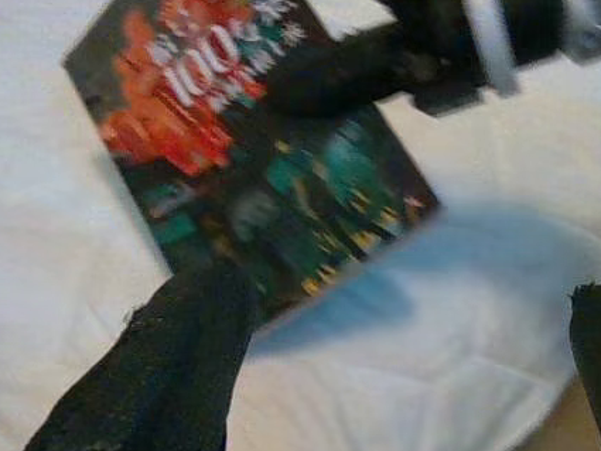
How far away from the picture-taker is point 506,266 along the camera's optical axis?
0.36 meters

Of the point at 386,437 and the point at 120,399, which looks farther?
the point at 386,437

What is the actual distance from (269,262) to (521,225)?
18.8cm

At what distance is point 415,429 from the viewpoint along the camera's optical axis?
310 mm

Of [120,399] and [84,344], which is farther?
[84,344]

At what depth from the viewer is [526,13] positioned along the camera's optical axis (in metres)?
0.22

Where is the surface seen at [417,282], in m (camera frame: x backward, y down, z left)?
(-0.345, 0.035, -0.071)

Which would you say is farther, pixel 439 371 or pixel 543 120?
pixel 543 120

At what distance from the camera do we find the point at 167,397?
0.220 feet

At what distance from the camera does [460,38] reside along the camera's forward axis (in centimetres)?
23.1

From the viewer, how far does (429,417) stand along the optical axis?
0.32m

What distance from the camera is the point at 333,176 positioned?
272 mm

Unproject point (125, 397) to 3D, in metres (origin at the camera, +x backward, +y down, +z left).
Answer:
(-0.066, 0.019, 0.019)

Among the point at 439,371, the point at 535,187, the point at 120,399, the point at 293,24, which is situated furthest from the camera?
the point at 535,187

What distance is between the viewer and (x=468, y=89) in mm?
241

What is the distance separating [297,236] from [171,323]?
8.06 inches

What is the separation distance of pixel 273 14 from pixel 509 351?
9.32 inches

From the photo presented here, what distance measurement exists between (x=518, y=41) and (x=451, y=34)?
0.03 metres

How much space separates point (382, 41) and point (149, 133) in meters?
0.14

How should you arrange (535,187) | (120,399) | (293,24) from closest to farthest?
(120,399)
(293,24)
(535,187)

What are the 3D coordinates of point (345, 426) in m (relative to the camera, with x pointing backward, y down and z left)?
(-0.299, 0.106, -0.024)

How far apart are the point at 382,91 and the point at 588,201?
0.23 m

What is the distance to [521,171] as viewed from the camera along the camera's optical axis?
1.315ft
